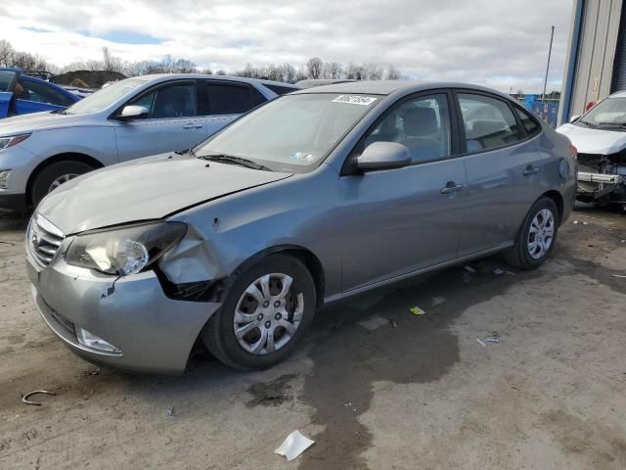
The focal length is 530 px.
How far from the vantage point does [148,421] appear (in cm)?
267

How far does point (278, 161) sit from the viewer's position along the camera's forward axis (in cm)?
347

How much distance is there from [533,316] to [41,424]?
10.9ft

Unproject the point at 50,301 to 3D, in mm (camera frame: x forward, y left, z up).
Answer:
(2799, 1392, -350)

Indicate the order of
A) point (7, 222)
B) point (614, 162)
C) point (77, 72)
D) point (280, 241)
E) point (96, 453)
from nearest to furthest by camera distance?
1. point (96, 453)
2. point (280, 241)
3. point (7, 222)
4. point (614, 162)
5. point (77, 72)

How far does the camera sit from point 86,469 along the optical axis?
2.32 metres

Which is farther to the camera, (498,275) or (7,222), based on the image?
(7,222)

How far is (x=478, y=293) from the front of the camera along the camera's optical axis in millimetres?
4465

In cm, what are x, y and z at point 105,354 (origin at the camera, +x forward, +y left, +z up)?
(266, 105, -60)

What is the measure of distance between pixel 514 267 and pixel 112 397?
12.3 ft

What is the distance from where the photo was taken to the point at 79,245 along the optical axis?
2.69 metres

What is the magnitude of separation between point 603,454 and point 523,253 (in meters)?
2.55

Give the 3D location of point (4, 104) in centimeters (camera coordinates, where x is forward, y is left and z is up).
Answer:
(811, 474, 200)

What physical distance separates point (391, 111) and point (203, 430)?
236 centimetres

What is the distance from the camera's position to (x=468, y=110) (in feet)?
13.9

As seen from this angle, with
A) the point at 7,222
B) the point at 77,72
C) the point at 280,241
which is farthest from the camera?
the point at 77,72

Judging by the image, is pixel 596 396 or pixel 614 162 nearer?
pixel 596 396

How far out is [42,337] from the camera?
3486 millimetres

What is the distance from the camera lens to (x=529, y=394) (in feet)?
9.73

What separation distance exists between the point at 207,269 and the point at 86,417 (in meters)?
0.97

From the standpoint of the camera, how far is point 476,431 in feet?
8.63

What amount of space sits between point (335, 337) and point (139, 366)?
1391 mm

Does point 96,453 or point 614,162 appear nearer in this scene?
point 96,453
